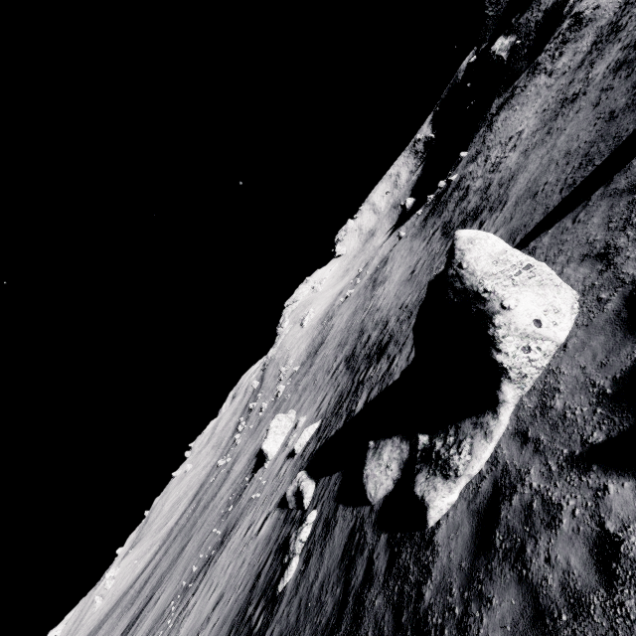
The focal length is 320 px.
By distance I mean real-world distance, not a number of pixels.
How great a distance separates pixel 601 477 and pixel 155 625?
38.2m

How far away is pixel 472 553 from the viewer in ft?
17.5

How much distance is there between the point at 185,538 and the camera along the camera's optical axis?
48.9 m

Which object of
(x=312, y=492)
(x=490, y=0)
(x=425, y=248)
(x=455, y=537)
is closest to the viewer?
(x=455, y=537)

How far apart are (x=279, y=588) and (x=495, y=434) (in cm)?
1089

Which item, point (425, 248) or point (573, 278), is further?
point (425, 248)

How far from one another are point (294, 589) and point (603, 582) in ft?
35.1

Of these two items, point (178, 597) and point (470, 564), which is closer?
point (470, 564)

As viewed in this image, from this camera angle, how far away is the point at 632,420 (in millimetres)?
4281

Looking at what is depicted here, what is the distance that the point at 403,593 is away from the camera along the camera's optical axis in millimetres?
6242

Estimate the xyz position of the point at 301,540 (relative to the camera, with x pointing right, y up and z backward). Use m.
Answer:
(-0.67, -9.01, -12.91)

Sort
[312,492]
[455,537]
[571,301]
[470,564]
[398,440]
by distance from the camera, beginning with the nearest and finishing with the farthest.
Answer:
1. [470,564]
2. [455,537]
3. [571,301]
4. [398,440]
5. [312,492]

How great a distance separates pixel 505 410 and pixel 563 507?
2330mm

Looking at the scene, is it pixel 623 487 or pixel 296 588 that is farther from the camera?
pixel 296 588

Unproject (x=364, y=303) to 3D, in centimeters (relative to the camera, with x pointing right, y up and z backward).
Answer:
(729, 227, -5016)

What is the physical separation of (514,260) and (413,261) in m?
31.1

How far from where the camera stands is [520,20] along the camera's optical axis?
57.5 metres

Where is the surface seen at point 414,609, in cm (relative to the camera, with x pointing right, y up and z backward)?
(175, -527, -575)

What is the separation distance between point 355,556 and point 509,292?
8.08 meters

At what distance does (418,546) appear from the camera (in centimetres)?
668

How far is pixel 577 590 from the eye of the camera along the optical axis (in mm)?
3682

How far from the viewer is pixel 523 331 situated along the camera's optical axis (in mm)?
6570

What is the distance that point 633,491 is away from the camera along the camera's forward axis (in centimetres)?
378
